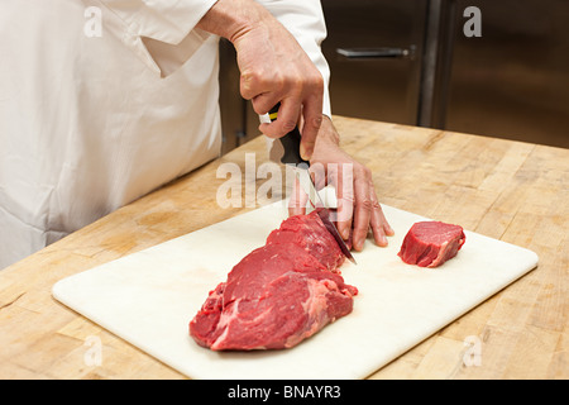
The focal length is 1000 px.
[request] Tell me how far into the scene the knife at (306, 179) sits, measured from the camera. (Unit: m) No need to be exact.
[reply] ~1.37 meters
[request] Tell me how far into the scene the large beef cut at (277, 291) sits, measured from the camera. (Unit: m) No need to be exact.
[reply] ~1.10 meters
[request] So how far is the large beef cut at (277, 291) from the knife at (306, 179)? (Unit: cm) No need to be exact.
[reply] ~30 centimeters
